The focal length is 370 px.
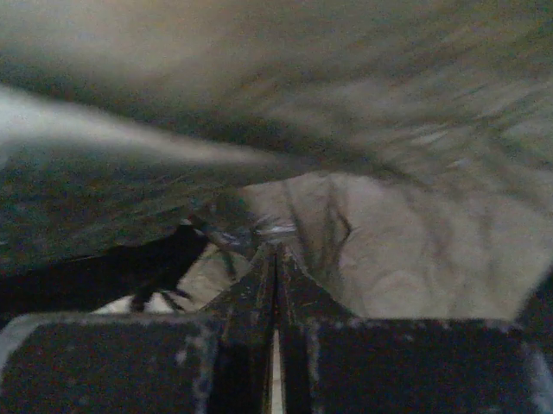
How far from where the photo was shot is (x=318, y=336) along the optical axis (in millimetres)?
34

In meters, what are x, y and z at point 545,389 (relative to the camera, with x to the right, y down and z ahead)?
(0.022, 0.015, 0.031)

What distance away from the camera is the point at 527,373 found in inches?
1.23

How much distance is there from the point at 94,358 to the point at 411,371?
0.03 meters

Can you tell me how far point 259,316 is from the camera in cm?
7.9

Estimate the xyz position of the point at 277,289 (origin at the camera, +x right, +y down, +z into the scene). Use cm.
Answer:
(0.0, 2.3, 10.3)

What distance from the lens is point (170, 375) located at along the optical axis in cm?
3.1

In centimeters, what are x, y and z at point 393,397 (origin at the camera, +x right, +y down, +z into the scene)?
(1.0, 1.5, 3.0)

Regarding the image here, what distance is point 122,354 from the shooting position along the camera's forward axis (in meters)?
0.03

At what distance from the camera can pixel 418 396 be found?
3.0 cm

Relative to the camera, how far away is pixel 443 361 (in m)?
0.03

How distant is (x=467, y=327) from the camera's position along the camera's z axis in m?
0.03

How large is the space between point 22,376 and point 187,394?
0.01 metres

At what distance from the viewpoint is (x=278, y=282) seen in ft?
0.34

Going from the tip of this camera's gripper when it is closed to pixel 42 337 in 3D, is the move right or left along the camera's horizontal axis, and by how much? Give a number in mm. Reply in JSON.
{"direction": "left", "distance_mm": 20}

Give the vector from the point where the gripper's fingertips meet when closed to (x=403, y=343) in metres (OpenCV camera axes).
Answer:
(0.013, -0.005, -0.117)

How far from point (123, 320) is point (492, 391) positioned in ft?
0.11

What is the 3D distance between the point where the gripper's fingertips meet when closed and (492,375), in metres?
0.12
